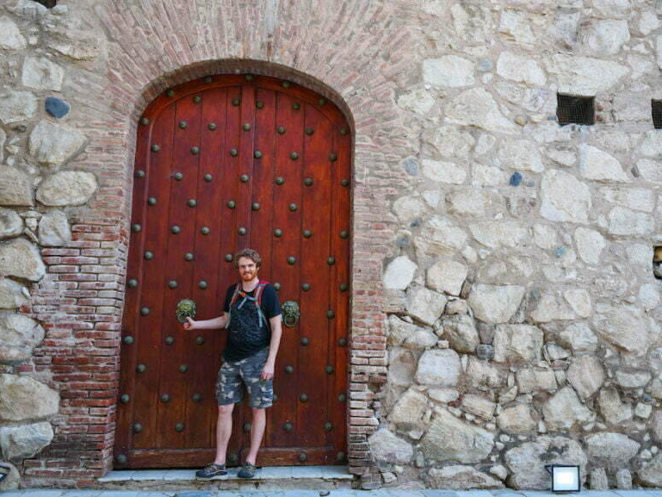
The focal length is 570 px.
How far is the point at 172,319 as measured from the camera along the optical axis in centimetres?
388

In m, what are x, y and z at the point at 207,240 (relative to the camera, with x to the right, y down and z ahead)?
(-0.84, -0.05, 3.94)

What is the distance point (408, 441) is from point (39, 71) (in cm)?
339

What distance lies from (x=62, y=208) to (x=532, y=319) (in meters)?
3.16

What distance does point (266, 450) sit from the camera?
3805mm

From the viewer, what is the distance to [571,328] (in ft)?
12.7

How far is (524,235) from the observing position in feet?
12.9

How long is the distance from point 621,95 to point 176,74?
10.5 ft

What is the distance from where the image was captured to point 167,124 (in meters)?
4.06

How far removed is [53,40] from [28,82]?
0.32 metres

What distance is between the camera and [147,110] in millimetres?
4053

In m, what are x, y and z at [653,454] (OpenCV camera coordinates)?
(2.18, 1.39, 3.78)

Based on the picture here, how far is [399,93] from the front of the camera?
3.98m

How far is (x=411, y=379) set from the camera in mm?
3738

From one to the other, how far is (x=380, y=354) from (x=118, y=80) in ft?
8.17

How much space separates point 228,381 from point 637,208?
3.07 metres

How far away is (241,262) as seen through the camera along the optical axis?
11.5 ft

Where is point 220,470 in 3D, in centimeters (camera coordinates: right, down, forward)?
(-67, 135, 351)
